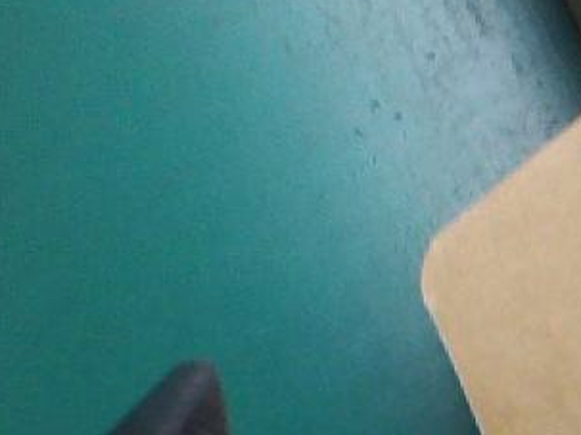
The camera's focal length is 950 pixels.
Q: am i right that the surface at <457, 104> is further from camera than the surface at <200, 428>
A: Yes.
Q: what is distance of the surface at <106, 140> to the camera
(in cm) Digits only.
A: 40.0
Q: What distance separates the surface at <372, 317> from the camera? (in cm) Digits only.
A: 35.3
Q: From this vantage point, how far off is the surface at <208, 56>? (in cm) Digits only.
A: 40.1
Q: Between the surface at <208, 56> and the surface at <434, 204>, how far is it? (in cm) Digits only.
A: 11.6
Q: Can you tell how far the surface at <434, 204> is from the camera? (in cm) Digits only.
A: 36.0
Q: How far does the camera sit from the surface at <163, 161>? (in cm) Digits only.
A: 39.2
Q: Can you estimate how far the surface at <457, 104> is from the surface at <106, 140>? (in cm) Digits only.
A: 14.4
